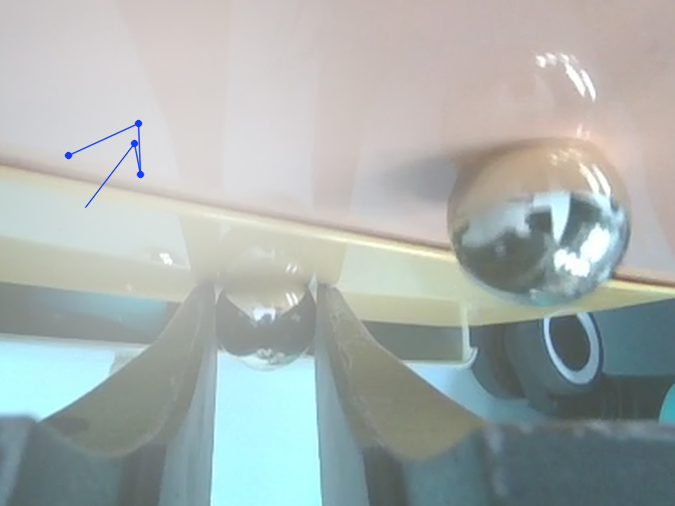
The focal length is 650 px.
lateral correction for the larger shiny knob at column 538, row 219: right
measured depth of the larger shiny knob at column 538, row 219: 2.9 in
